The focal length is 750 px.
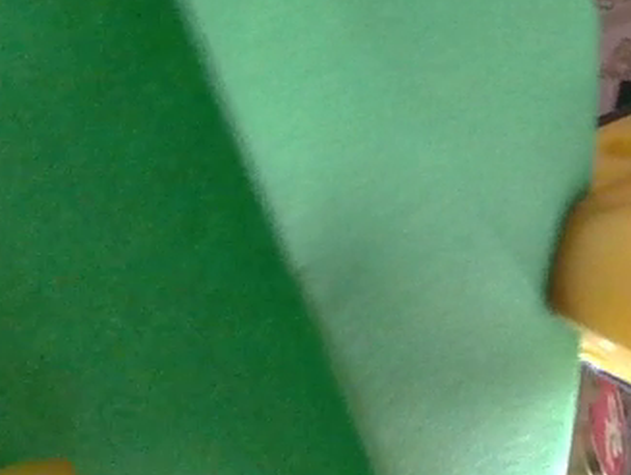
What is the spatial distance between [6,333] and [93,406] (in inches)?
0.53

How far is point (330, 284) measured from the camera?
78mm

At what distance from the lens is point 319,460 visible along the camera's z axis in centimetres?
9.2

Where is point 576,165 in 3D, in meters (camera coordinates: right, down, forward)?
(0.033, -0.009, 0.093)

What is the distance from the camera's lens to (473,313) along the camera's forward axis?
88mm

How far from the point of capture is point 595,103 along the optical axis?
0.303 ft

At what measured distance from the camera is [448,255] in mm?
84

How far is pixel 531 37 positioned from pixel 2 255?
0.066m

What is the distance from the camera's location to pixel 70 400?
92 mm

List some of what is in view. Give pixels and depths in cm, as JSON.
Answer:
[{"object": "green paper", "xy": [14, 138], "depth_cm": 8.7}]

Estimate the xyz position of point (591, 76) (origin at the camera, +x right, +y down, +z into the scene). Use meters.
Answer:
(0.034, -0.020, 0.091)

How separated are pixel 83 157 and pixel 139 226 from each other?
0.010 m

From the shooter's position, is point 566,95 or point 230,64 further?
point 566,95

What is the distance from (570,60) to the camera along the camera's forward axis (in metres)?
0.088

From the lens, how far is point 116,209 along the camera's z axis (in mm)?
90

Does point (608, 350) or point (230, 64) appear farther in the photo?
point (608, 350)
